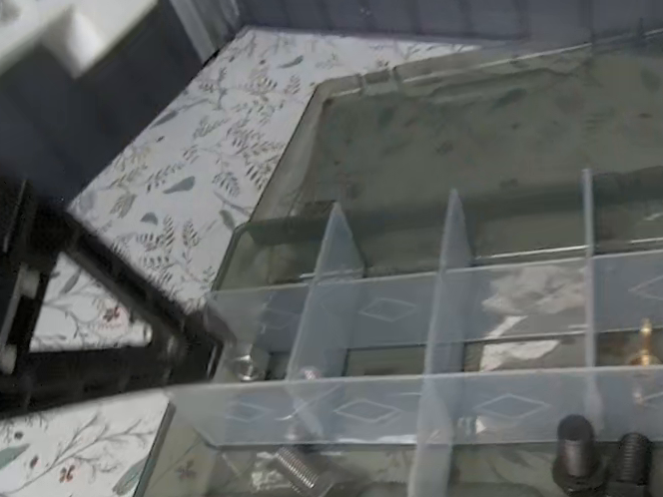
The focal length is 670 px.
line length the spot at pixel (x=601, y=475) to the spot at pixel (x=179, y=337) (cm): 19.6
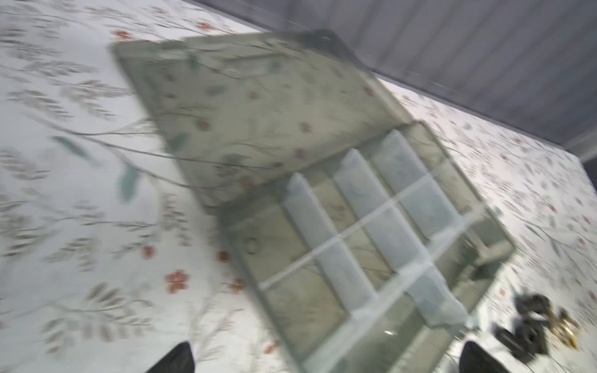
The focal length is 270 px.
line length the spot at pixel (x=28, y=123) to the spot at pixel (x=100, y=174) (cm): 6.6
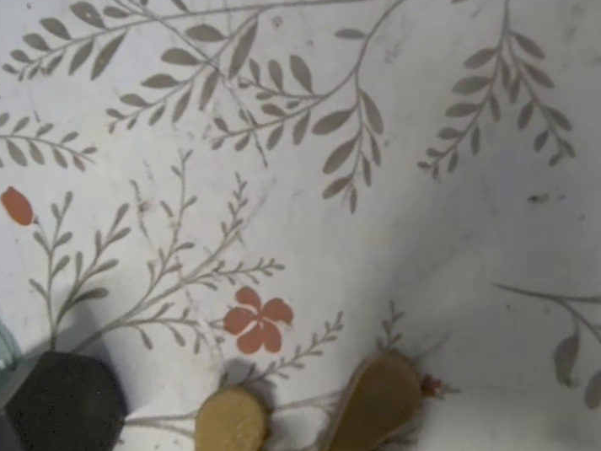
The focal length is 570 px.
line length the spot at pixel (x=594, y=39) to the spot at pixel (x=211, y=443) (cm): 10.5
